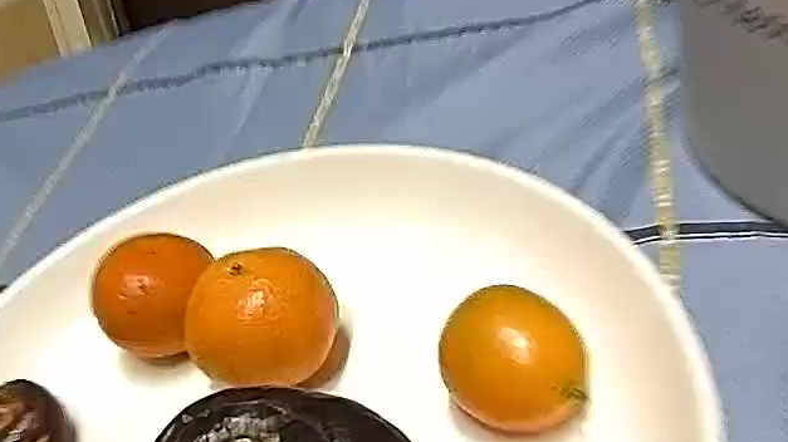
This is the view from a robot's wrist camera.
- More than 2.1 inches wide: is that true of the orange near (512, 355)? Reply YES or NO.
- NO
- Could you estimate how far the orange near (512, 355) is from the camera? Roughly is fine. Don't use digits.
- Seven inches
